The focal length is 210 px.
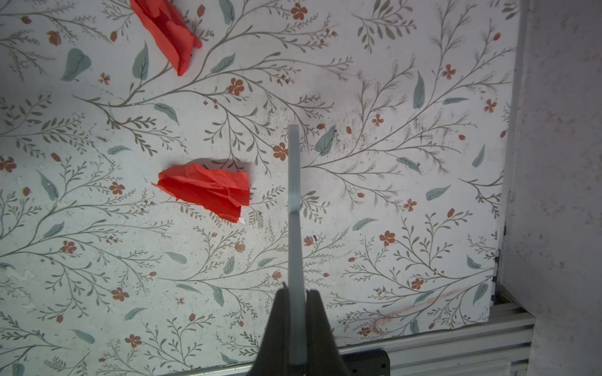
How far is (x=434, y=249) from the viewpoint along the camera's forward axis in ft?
0.87

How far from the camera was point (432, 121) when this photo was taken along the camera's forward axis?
0.23 meters

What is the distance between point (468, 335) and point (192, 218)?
40.3 cm

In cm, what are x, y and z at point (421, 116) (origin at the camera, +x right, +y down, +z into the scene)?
(13.5, -6.9, 23.2)

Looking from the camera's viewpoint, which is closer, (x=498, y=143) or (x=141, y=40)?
(x=141, y=40)

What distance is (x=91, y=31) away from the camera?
0.641 feet

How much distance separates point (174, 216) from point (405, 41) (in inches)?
11.93

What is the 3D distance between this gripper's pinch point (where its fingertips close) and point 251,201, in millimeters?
157

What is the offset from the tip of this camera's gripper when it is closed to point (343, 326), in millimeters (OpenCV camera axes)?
(60, 129, 188)

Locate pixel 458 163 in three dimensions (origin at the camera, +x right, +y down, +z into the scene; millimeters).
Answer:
(186, -22, 245)

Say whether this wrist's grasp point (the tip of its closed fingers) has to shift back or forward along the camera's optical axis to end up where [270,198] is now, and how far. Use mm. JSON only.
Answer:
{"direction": "forward", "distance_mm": 145}

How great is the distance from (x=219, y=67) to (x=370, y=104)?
0.16 m

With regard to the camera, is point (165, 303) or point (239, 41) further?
point (165, 303)

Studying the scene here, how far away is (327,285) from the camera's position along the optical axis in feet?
0.88

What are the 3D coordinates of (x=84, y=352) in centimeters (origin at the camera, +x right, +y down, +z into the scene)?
(-26.9, 19.9, 26.4)

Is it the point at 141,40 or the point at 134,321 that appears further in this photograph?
the point at 134,321

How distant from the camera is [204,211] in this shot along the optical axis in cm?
23.8

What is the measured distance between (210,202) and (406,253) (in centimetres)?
24.2

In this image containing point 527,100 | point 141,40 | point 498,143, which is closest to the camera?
point 141,40

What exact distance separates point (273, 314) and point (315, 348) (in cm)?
2.0

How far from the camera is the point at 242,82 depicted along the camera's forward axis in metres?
0.21

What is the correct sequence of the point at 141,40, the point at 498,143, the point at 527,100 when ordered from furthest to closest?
1. the point at 527,100
2. the point at 498,143
3. the point at 141,40

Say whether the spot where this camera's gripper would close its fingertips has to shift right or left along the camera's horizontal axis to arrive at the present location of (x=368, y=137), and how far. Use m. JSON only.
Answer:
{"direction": "right", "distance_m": 0.078}

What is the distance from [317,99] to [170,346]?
338mm

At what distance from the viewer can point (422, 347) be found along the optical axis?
0.976ft

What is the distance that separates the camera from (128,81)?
0.21 metres

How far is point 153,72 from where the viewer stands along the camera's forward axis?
20.6cm
